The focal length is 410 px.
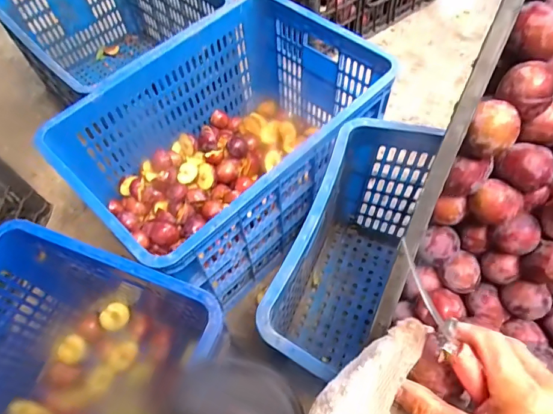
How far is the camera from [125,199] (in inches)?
33.93

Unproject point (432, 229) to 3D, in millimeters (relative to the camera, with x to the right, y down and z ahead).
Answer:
(194, 28, 516)

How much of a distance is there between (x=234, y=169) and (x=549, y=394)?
2.416 ft

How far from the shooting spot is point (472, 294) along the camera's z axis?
1.725 feet

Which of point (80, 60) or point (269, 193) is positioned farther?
point (80, 60)

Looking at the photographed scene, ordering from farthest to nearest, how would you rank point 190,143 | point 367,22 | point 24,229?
point 367,22
point 190,143
point 24,229

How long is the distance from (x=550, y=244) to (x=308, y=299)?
459 millimetres

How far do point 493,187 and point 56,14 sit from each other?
3.948ft

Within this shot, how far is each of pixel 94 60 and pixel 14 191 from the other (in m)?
0.585

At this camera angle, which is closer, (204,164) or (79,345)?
(79,345)

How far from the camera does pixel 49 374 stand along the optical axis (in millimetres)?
725

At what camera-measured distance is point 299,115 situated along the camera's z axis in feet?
3.372

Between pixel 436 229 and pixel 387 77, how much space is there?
31.4 cm

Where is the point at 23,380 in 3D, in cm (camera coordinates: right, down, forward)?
(-44.6, 30.6, 69.3)

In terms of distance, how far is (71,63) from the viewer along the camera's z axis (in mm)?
1225

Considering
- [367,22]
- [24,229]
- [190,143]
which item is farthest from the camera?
[367,22]

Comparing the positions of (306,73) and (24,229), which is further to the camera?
(306,73)

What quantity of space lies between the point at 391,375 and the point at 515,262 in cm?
30.2

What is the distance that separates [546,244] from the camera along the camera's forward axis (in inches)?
17.93

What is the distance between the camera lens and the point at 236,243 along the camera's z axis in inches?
26.57

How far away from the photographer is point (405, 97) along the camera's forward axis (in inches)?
43.19

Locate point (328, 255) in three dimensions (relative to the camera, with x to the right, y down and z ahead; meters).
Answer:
(0.105, 0.100, 0.834)

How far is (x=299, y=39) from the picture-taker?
2.866 ft
